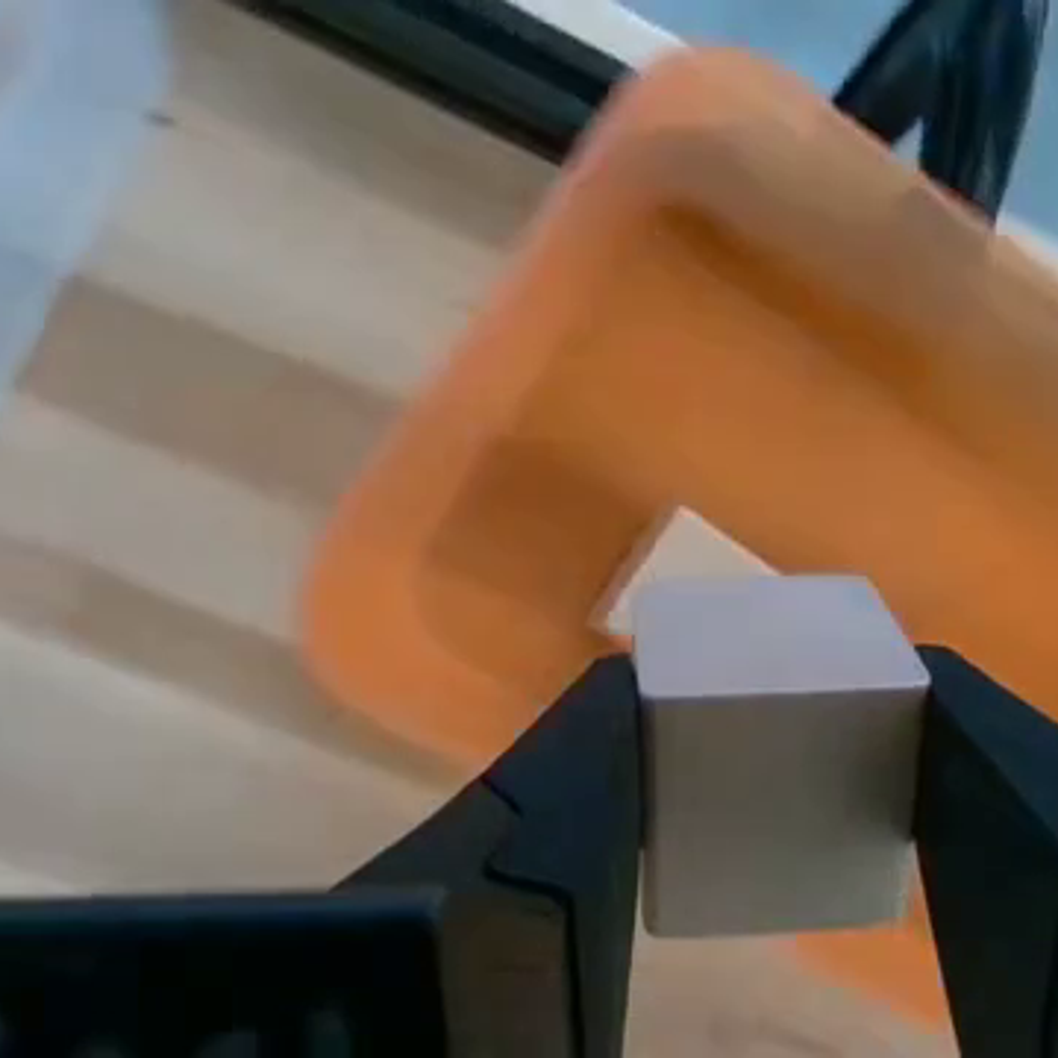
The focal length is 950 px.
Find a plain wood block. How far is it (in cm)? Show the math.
Position in the image: (783, 677)
Endpoints: (646, 759), (916, 748)
Span in pixels = √((916 − 646)² + (759 − 748)²) = 270 px
True span ≈ 2.6 cm
Depth = focal length × true span ÷ span in pixels = 950 × 2.6 ÷ 270 = 9.1 cm
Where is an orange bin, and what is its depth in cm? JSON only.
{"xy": [768, 351], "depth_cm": 23.2}
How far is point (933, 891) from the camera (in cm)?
8.8
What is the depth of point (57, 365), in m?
0.200
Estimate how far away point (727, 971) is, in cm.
22.0
